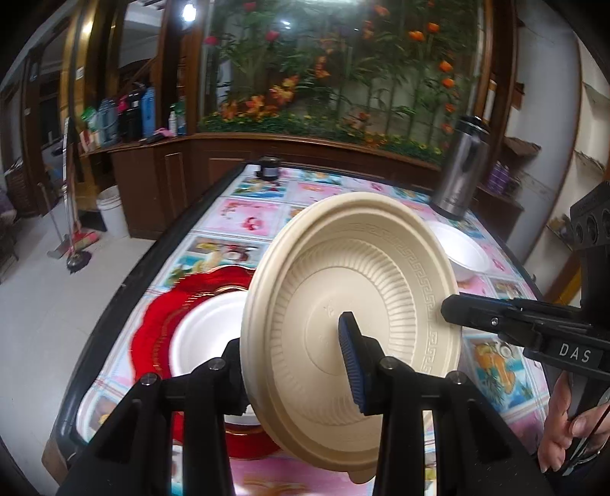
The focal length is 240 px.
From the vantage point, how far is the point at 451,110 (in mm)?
1078

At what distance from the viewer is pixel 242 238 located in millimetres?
389

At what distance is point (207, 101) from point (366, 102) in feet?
3.251

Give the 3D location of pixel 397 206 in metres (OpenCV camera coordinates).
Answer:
(0.054, -0.030, 0.127)

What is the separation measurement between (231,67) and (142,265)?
1368 millimetres

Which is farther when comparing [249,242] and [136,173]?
[136,173]

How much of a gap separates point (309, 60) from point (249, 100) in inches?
16.71

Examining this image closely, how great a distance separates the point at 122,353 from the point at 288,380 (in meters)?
0.220

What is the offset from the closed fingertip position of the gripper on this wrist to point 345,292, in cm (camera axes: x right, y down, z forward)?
(2.6, -1.3, 1.4)

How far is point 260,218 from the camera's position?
446mm

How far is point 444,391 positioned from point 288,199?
505 mm

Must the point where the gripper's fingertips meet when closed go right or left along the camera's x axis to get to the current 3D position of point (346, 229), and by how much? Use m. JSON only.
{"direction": "right", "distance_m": 0.024}

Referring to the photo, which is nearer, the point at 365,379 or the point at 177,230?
the point at 365,379

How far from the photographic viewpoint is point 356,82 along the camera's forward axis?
3.480 feet

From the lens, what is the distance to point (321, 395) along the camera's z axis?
116 mm

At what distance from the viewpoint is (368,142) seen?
4.130 ft

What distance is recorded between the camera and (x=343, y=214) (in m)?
0.113

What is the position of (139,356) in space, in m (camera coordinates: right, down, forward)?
(-0.151, 0.091, 0.161)

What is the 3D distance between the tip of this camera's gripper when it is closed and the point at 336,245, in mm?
46

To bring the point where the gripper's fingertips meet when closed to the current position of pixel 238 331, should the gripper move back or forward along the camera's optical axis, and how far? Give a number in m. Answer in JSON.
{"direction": "forward", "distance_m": 0.083}

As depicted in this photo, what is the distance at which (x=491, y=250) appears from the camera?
487mm

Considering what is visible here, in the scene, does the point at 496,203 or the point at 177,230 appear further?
the point at 496,203

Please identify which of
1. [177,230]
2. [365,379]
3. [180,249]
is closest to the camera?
[365,379]

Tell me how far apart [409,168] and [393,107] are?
0.403 meters

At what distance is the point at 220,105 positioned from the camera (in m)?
1.177

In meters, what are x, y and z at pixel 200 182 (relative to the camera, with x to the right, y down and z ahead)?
(-0.697, -0.501, 1.404)

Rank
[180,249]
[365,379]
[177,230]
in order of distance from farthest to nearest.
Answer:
[177,230]
[180,249]
[365,379]
